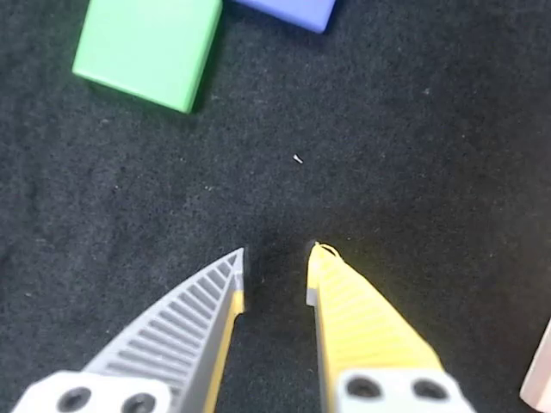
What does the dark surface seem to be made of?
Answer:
It seems to be made of a felt-like fabric.
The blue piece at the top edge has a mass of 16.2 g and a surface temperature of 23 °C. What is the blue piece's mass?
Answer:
The blue piece's mass is 16.2 g.
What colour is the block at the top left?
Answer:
Bright green
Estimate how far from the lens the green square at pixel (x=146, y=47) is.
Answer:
Depth: 118 millimetres.
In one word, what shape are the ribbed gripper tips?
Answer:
Triangular
